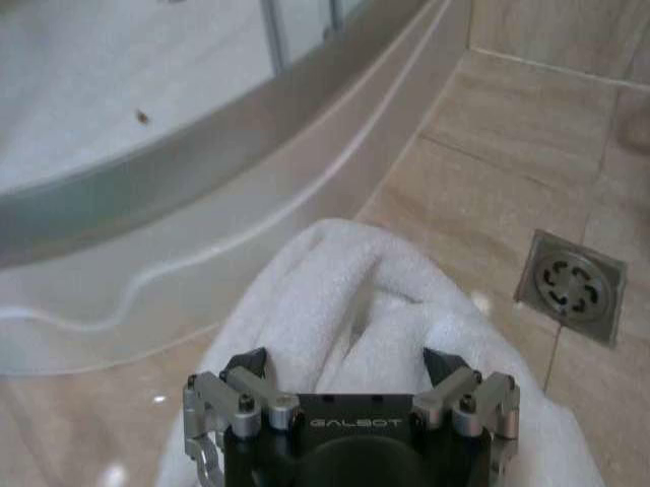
[request] Estimate, in the real 3D scene, the distance from the spot at pixel <167, 422> to the spot at pixel <150, 363>.
[reply] 2.4 inches
[request] the depth at the spot at pixel <167, 422>?
[reply] 14.5 inches
[request] Please verify whether the lens is less than 35 inches from the spot at pixel <150, 363>.
[reply] Yes
[request] Camera distance of the spot at pixel <28, 379>?
[reply] 15.5 inches
